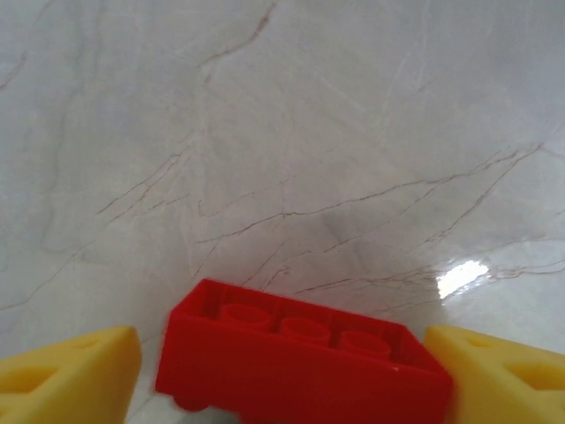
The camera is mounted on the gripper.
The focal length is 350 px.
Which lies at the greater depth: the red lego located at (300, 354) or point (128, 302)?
Point (128, 302), I'd say.
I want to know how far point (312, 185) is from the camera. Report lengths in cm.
Looks like 10.3 cm.
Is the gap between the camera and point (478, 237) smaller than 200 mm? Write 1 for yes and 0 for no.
1
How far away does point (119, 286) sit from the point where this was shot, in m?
Around 0.106 m.
